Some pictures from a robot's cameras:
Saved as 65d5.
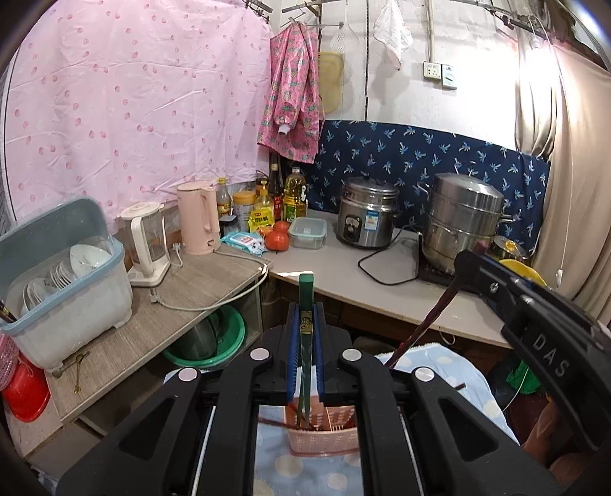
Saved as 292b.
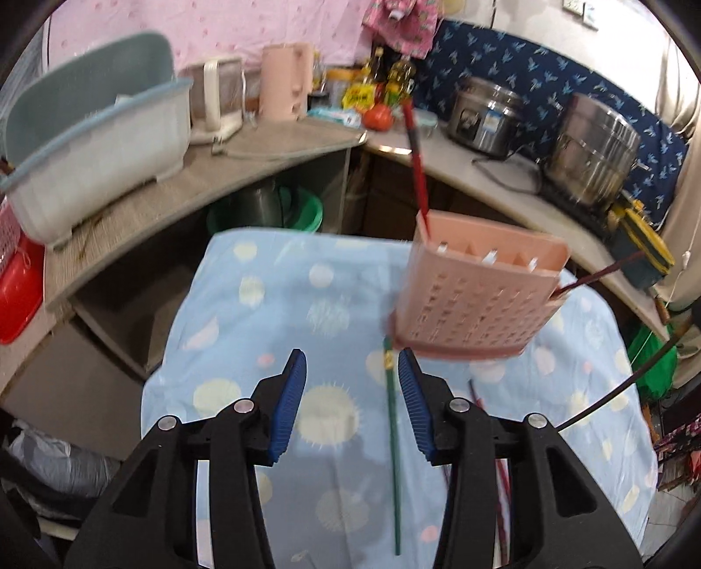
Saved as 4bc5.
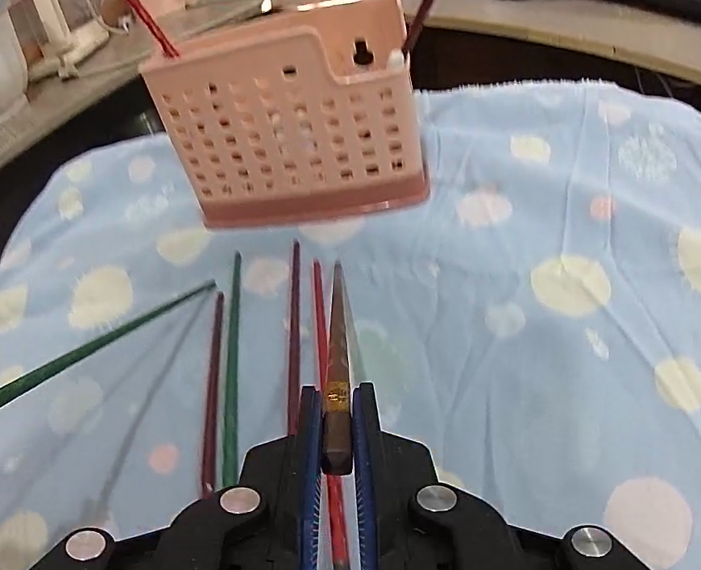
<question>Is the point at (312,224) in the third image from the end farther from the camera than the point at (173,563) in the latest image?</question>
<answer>Yes</answer>
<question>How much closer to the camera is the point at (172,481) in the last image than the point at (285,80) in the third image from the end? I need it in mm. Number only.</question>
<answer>628</answer>
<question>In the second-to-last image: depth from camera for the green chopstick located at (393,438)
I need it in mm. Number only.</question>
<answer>227</answer>
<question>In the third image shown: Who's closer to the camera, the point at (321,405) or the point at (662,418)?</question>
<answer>point at (321,405)</answer>
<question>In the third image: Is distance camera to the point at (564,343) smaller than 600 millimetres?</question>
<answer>Yes</answer>
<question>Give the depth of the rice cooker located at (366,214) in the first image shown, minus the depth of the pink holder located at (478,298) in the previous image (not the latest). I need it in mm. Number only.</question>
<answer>640</answer>
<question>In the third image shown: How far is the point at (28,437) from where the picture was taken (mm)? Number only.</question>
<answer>278</answer>
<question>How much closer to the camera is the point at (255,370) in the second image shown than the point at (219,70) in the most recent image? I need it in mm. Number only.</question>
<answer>43</answer>
